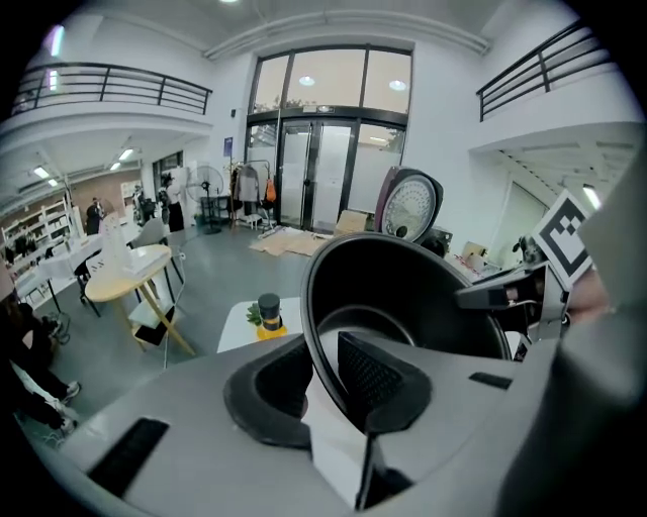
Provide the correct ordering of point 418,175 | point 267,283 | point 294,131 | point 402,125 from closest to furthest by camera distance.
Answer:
point 418,175 → point 267,283 → point 402,125 → point 294,131

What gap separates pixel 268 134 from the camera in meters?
2.765

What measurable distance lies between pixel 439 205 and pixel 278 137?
3.588 metres

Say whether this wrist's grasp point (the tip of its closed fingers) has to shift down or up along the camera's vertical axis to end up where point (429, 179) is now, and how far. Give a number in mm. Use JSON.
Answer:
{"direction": "up", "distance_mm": 290}

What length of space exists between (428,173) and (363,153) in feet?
4.142

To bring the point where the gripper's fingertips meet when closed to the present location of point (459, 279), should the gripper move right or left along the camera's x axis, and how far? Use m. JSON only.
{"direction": "right", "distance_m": 0.173}

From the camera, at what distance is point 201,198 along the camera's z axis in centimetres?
291.5

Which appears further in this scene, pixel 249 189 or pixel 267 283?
pixel 249 189

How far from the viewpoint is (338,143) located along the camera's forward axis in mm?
2590

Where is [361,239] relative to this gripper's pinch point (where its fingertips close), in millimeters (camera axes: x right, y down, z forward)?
(31, -73, 50)

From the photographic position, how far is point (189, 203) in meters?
3.054

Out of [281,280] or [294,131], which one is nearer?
[281,280]

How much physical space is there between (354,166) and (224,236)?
116.55 inches

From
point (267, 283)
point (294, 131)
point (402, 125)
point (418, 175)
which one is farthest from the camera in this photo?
point (294, 131)

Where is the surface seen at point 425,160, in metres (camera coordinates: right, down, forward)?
(1.770, -1.741, 2.126)

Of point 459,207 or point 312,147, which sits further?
point 312,147

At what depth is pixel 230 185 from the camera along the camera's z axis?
8.736 feet

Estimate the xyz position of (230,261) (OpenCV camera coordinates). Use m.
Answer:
(-1.370, 0.038, 2.031)

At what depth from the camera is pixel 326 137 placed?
2.581 m

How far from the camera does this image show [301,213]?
3335mm

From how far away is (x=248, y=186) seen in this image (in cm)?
291.4

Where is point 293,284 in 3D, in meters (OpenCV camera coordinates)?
(-0.369, 0.310, 1.785)

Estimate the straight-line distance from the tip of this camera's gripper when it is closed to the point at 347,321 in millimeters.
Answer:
83

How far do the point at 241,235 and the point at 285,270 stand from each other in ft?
5.180

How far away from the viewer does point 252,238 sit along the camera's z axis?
2.807 metres

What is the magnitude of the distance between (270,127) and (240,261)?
119.45 inches

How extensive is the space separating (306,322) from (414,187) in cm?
47.4
